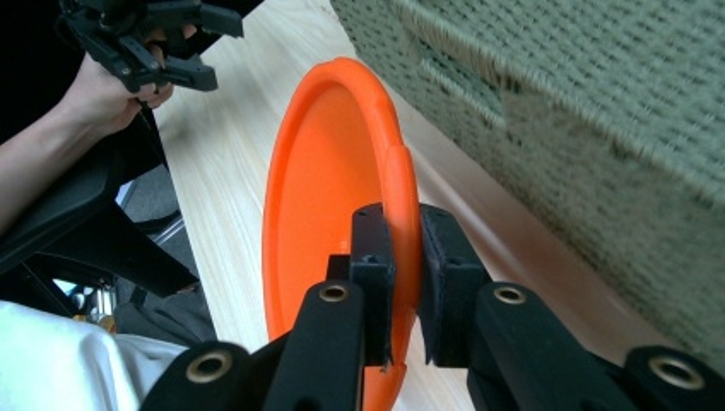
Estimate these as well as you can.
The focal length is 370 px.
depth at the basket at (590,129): 13.5 cm
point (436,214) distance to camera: 9.7 cm
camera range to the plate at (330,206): 20.0 cm
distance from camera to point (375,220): 9.3 cm
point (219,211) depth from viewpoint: 37.5 cm
